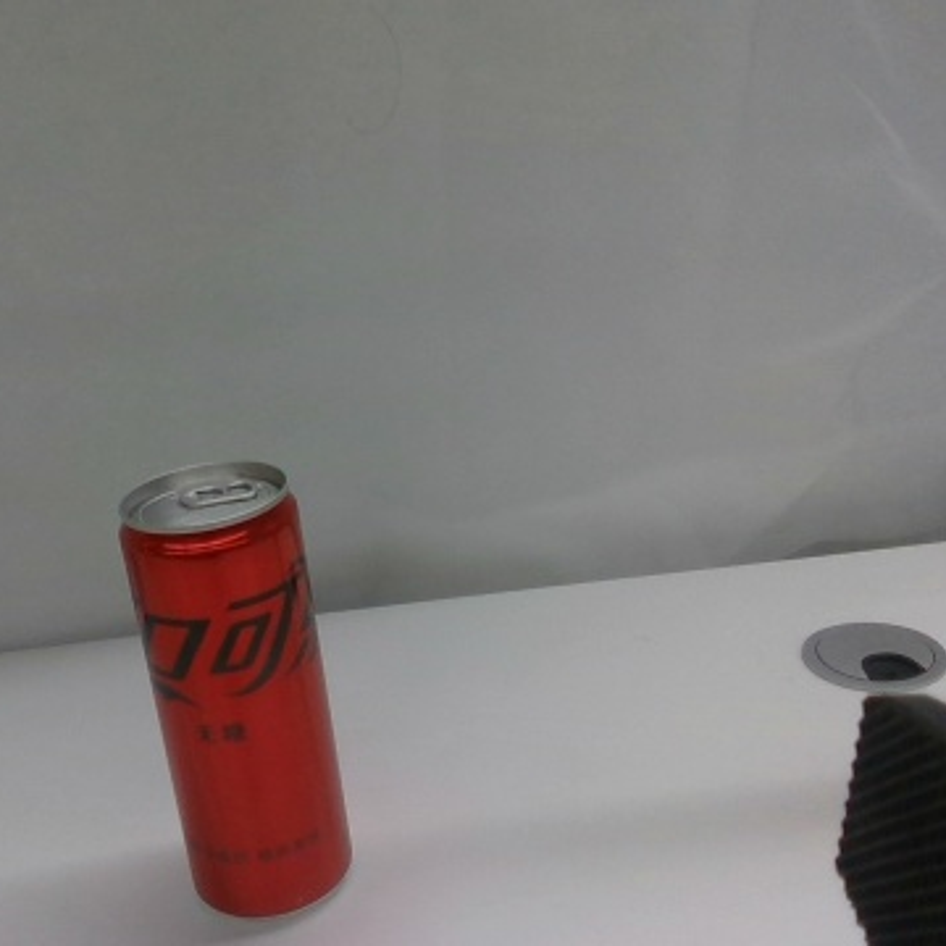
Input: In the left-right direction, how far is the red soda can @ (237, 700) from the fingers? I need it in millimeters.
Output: left: 30 mm
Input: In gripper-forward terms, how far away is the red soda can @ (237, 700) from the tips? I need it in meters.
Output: about 0.215 m
